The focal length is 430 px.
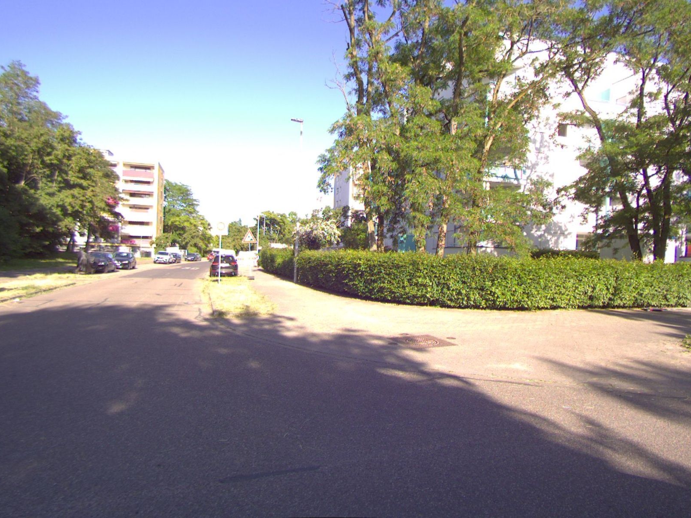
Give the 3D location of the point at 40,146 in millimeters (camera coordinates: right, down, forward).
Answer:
(-26893, -9540, 36827)

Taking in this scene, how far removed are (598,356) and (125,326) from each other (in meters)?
9.00

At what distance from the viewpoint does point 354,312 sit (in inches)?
447

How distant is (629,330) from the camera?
9681 mm

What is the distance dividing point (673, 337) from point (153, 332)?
10536mm

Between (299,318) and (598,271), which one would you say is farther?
(598,271)

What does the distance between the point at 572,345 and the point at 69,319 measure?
1048 cm

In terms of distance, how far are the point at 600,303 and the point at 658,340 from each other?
595 cm

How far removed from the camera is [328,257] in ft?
56.1

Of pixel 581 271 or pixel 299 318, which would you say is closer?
pixel 299 318

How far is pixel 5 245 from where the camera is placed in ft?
83.8

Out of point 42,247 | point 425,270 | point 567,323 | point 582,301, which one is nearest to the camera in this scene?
point 567,323

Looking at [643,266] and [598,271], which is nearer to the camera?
[598,271]

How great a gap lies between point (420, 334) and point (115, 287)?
1361 centimetres

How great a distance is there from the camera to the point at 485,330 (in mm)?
9373

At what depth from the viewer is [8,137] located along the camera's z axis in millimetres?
35643

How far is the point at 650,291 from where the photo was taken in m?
14.4

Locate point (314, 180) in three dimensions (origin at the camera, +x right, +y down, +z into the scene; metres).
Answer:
(-1.32, -3.23, 18.14)

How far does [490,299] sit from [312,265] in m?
9.27

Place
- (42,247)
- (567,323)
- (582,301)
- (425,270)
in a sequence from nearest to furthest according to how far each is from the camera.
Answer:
(567,323) → (425,270) → (582,301) → (42,247)

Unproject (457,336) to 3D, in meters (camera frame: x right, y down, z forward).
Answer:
(2.22, 1.48, 8.48)

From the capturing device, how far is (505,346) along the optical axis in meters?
7.92

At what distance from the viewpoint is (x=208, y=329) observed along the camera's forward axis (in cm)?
883
